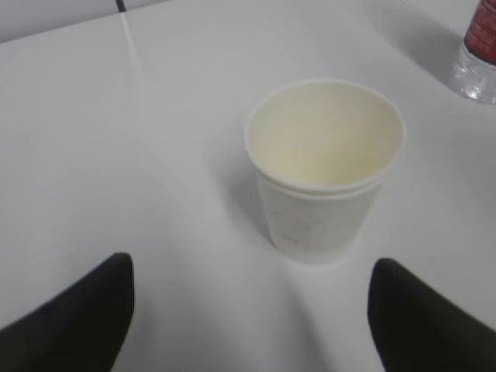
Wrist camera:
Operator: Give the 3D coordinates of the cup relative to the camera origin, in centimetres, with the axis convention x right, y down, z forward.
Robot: [4.3, -1.9, 21.6]
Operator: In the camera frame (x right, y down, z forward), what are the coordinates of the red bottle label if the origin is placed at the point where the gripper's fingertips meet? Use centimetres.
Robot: [16.3, -13.0, 15.1]
